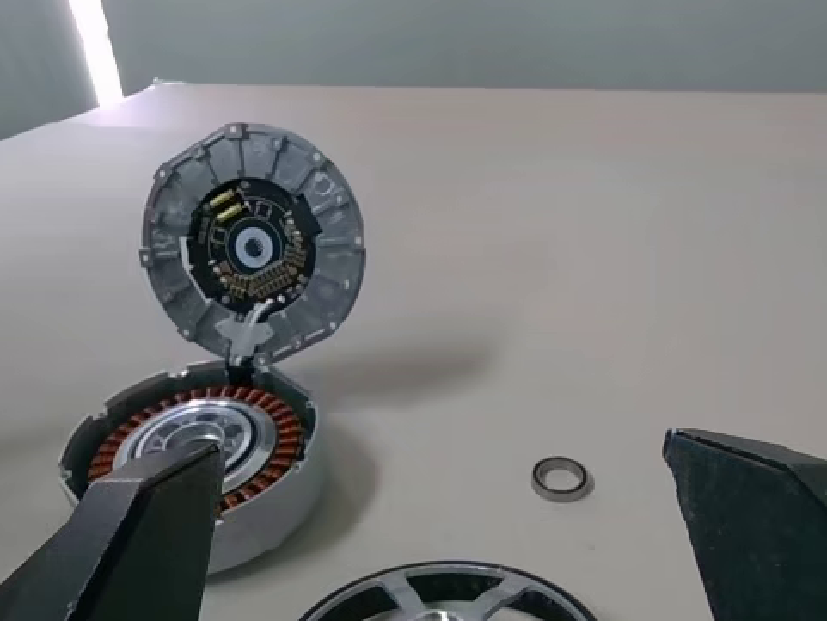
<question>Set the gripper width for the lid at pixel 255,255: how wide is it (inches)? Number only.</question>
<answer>3.5</answer>
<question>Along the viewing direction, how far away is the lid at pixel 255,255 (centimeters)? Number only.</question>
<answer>26.5</answer>
